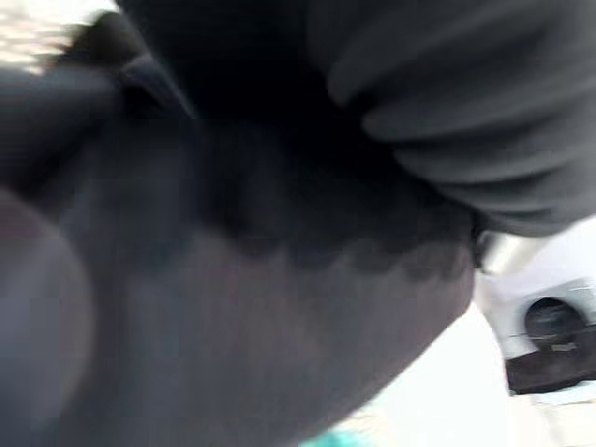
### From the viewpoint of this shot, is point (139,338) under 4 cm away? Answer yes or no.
No

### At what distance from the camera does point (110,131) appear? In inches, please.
~3.3 in

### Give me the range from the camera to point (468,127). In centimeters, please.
~6.4 cm

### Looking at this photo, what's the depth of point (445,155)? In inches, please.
~3.0 in

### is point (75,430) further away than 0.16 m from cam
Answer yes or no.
No

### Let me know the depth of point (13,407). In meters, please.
~0.070 m

